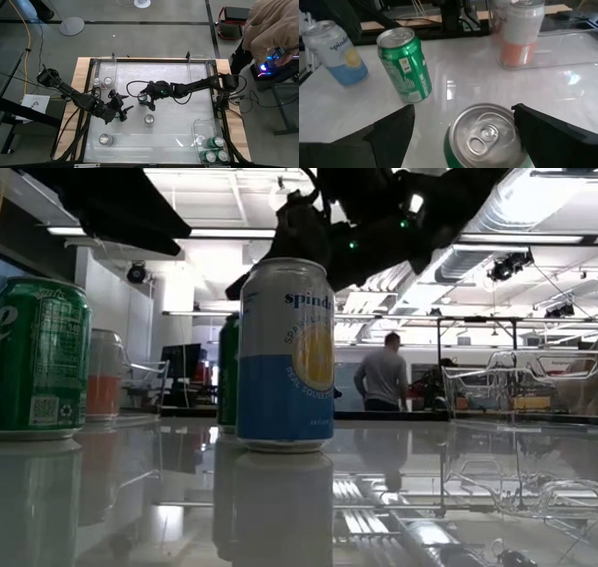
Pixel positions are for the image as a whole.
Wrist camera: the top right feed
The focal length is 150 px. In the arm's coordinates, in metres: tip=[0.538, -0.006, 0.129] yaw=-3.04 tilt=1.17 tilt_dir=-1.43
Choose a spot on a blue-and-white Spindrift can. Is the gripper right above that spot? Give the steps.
Blue-and-white Spindrift can: at (337, 52)
Spot straight below the gripper: (466, 115)
Gap right in the image: about -0.236 m
Gap up in the image: about 0.183 m
Image right, in the arm's axes = (cos(yaw), sin(yaw)) = (cos(-3.04), sin(-3.04)) = (-0.995, -0.101)
Image up, in the arm's axes = (-sin(yaw), cos(yaw)) = (0.101, -0.995)
Move = gap right * image right + gap up * image up = -0.236 * (-0.995, -0.101) + 0.183 * (0.101, -0.995) = (0.253, -0.158) m
New position = tip + move = (0.538, -0.006) + (0.253, -0.158) = (0.791, -0.164) m
Length of the move = sqrt(0.253^2 + (-0.158)^2) = 0.298 m
Lined up (within 0.02 m)? 0.298 >= 0.02, so no
